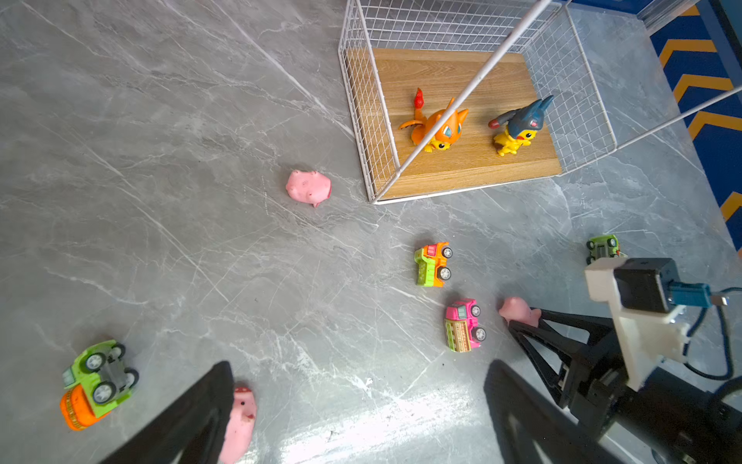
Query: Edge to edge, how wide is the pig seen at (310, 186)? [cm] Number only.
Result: 4.4
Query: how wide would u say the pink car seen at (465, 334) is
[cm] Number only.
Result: 3.4
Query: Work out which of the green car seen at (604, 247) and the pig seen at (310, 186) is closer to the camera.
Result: pig
